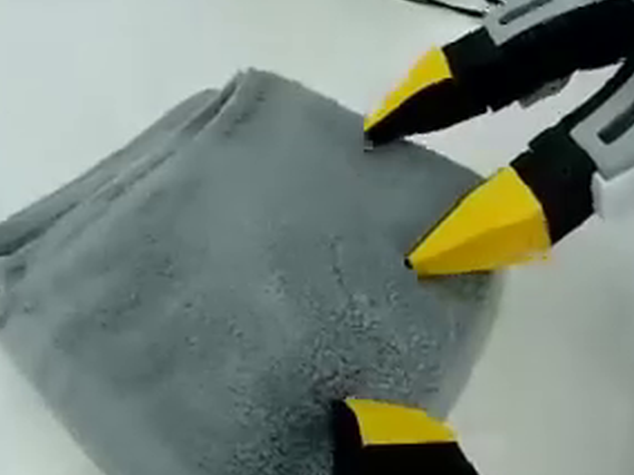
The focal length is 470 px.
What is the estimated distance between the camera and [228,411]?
0.420 ft

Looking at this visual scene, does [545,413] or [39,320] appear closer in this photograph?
[39,320]

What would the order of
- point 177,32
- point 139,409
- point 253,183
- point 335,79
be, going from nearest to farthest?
point 139,409 < point 253,183 < point 335,79 < point 177,32

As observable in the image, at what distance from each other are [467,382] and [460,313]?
0.035 m

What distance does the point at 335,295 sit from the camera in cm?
15.8

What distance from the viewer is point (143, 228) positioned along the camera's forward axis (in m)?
0.169

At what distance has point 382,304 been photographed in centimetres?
15.8

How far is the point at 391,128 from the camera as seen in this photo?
20.5cm

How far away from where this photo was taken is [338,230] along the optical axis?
176 millimetres

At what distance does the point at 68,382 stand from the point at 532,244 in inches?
5.90

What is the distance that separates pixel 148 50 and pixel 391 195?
258 mm

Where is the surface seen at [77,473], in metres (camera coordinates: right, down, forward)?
(-0.076, 0.085, 0.134)

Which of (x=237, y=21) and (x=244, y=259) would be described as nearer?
(x=244, y=259)

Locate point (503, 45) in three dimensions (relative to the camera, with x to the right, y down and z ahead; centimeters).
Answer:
(8.1, -7.3, 17.3)

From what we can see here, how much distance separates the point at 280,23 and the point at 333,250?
293mm

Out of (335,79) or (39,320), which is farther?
(335,79)

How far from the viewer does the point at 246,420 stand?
127 millimetres

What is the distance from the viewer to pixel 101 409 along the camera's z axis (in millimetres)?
125

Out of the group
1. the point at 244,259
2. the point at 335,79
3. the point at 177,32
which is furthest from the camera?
the point at 177,32

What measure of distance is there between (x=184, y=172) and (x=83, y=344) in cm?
8.5

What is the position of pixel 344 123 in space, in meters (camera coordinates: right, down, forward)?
(0.014, -0.052, 0.218)

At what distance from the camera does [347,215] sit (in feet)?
0.595

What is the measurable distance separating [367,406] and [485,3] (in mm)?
527
